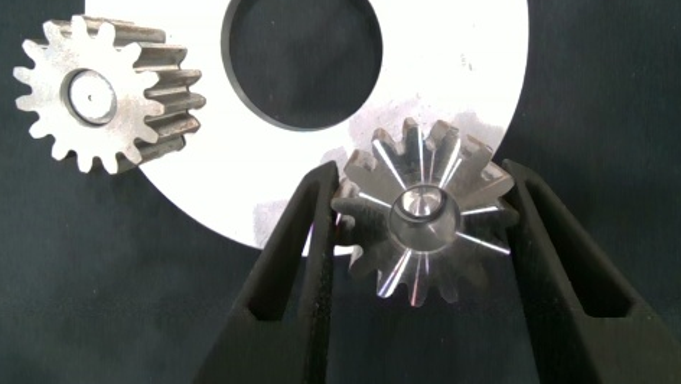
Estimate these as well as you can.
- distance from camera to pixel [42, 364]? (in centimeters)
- 20.6 cm.
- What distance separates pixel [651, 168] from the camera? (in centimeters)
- 14.6 cm.
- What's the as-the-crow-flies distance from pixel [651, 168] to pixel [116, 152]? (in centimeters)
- 16.4 cm.
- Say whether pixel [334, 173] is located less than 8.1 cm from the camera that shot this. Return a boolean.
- False
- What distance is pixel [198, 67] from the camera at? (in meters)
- 0.153 m.
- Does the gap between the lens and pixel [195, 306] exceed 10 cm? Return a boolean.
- True
